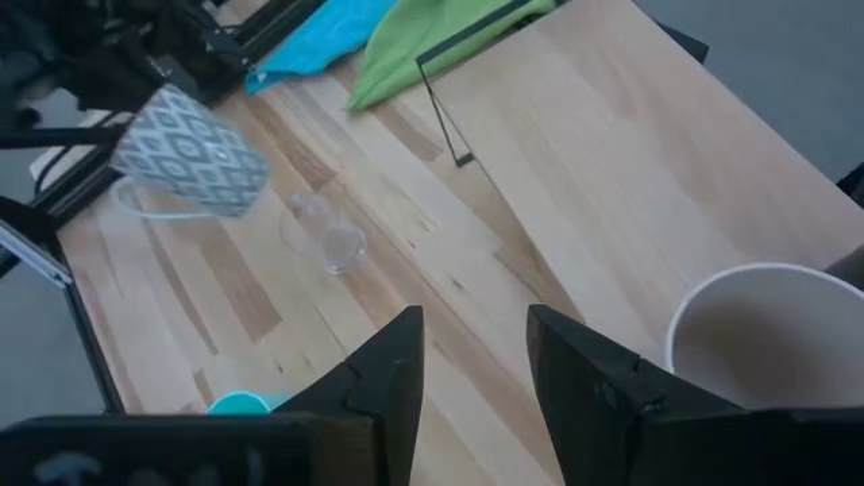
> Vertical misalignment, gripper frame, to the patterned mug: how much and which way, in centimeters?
up 0.3 cm
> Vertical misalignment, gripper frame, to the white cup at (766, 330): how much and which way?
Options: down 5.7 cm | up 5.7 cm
down 5.7 cm
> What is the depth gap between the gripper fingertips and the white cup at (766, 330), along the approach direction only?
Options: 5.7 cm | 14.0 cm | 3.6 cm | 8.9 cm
8.9 cm
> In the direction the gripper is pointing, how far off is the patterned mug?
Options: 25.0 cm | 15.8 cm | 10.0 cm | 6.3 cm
25.0 cm
